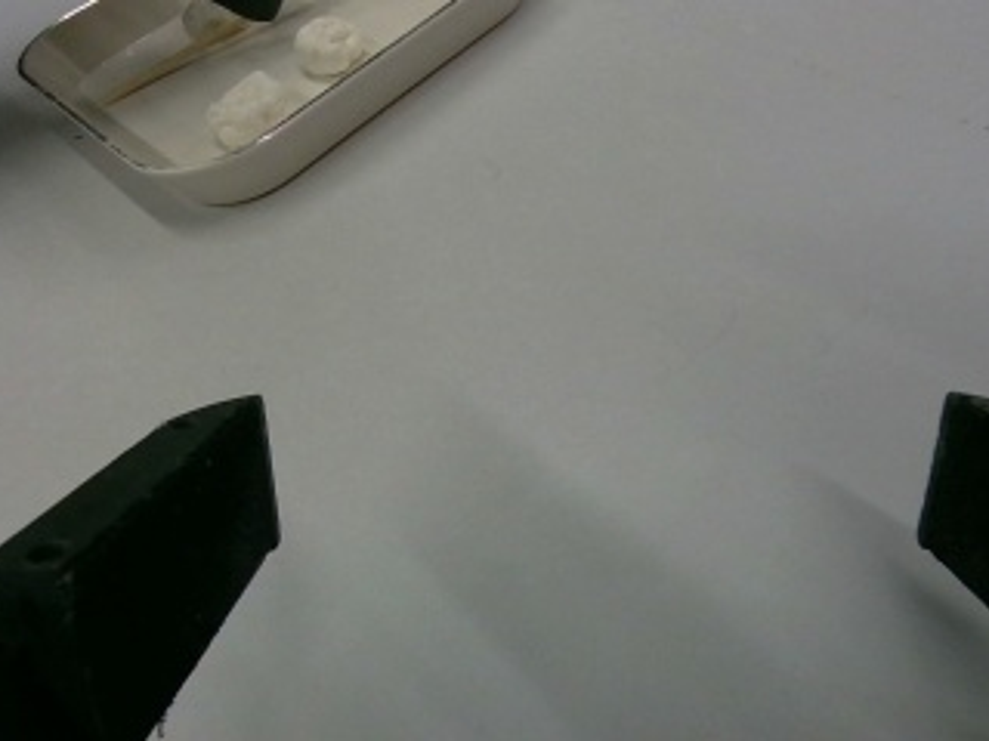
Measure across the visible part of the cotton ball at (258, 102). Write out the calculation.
Physical size ~ 2.5 cm
Opposite edges: (218, 135), (283, 83)
Size in pixels = sqrt((283 - 218)**2 + (135 - 83)**2) = 83 px
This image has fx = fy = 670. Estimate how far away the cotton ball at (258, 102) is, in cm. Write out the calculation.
Distance from the camera = focal length * physical size / size in pixels = 670 * 2.5 / 83 = 20.2 cm
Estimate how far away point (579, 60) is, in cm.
20.2
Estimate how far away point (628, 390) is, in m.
0.132
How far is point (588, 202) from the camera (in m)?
0.165
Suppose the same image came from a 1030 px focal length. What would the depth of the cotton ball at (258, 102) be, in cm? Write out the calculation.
Distance from the camera = focal length * physical size / size in pixels = 1030 * 2.5 / 83 = 31.0 cm
